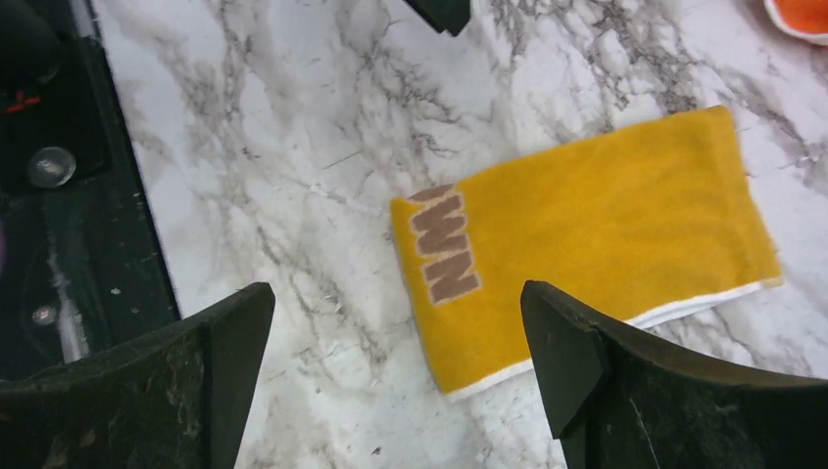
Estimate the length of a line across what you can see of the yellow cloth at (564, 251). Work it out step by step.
True size ≈ 24.9 cm
Edges: (413, 302), (747, 190)
Size in pixels = sqrt((747 - 413)^2 + (302 - 190)^2) = 352 px
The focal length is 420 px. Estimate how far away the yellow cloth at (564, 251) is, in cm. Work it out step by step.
Distance = focal length * true size / size in pixels = 420 * 24.9 / 352 = 29.7 cm
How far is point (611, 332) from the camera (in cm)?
9.4
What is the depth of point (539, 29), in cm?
33.3
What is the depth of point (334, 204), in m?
0.299
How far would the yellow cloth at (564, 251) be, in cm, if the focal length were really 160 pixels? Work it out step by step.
Distance = focal length * true size / size in pixels = 160 * 24.9 / 352 = 11.3 cm
